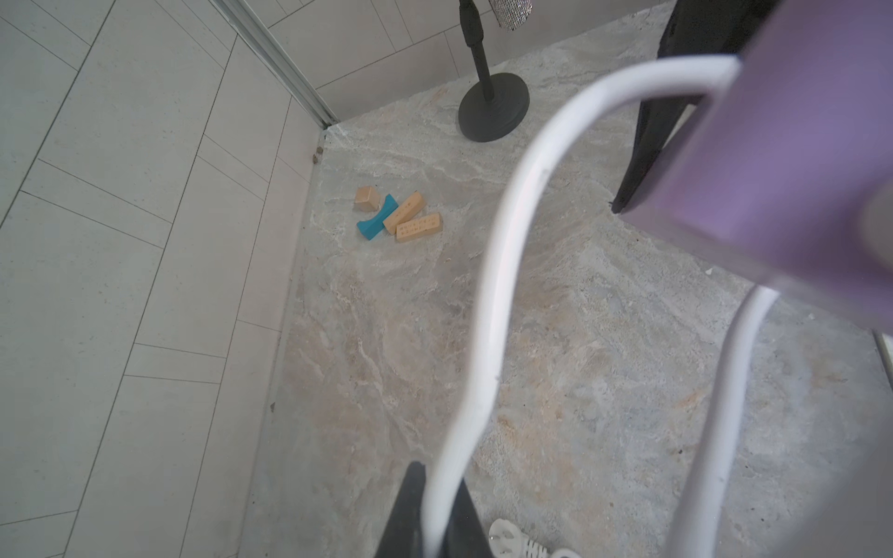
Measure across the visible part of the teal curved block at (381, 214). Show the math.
True span ~ 7.5 cm
Edges: (362, 233), (395, 201)
Span in the image = sqrt((395 - 362)**2 + (233 - 201)**2) = 46 px
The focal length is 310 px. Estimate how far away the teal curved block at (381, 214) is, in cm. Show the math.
Depth = focal length * true span / span in the image = 310 * 7.5 / 46 = 50.5 cm
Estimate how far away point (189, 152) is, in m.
0.451
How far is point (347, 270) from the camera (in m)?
0.538
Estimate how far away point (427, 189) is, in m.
0.522
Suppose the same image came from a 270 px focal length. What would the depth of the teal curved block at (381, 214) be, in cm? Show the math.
Depth = focal length * true span / span in the image = 270 * 7.5 / 46 = 44.0 cm
